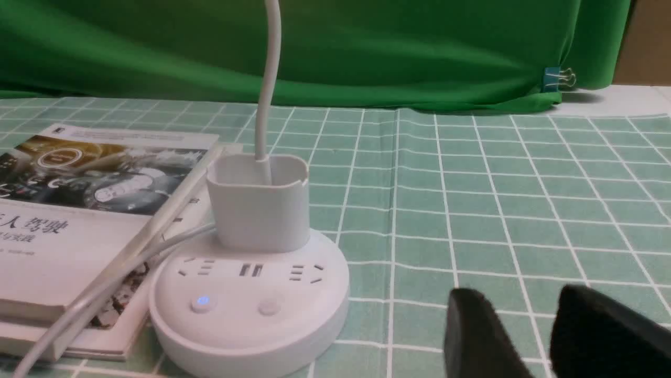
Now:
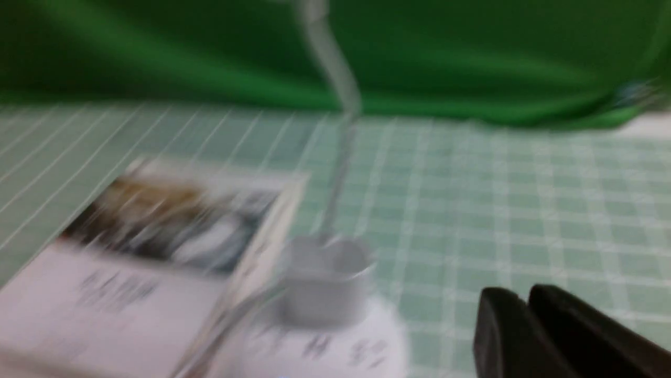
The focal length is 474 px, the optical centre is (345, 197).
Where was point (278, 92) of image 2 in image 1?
[214, 77]
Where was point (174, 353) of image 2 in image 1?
[83, 278]
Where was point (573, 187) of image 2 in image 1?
[505, 154]
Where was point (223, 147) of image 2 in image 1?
[153, 125]
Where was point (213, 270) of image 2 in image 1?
[133, 211]
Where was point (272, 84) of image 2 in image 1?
[209, 69]
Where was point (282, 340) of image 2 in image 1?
[212, 264]
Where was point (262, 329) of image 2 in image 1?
[189, 257]
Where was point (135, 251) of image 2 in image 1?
[46, 195]
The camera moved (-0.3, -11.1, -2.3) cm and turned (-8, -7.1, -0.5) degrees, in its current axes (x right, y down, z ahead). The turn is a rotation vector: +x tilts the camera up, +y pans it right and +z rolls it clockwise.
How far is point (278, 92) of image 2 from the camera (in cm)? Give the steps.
In image 1: (214, 77)
Lens distortion: small
Without the rotation = (214, 77) rotated by (8, 7.1, 0.5) degrees = (272, 7)
Disparity in y = 7 − 92 = -85 px
Pixels from centre = 7 − 197 = -190 px
Depth = (focal length × move down − pixels from centre × move ahead) ÷ disparity = (474 × (-11.1) − (-190) × (-2.3)) ÷ (-85) = (-5261.4 − 437) ÷ (-85) = -5698.4 ÷ (-85) = 67.0 cm
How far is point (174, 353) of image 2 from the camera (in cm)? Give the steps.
In image 1: (83, 278)
Lens distortion: small
Without the rotation = (83, 278) rotated by (8, 7.1, 0.5) degrees = (158, 206)
Disparity in y = 206 − 353 = -147 px
Pixels from centre = 206 − 197 = 9 px
Depth = (focal length × move down − pixels from centre × move ahead) ÷ disparity = (474 × (-11.1) − 9 × (-2.3)) ÷ (-147) = (-5261.4 − (-20.7)) ÷ (-147) = -5240.7 ÷ (-147) = 35.7 cm
